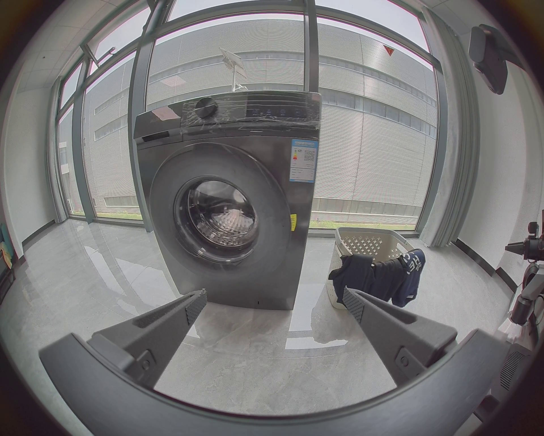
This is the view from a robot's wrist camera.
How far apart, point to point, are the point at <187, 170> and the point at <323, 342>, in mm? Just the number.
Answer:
802
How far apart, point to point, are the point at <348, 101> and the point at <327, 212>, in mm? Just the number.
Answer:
948
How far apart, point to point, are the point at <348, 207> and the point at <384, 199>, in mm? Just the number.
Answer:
403
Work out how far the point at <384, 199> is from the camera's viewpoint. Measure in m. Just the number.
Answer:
1.203
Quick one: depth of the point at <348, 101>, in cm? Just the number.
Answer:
88.2
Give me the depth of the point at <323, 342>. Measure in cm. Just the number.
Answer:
48.1
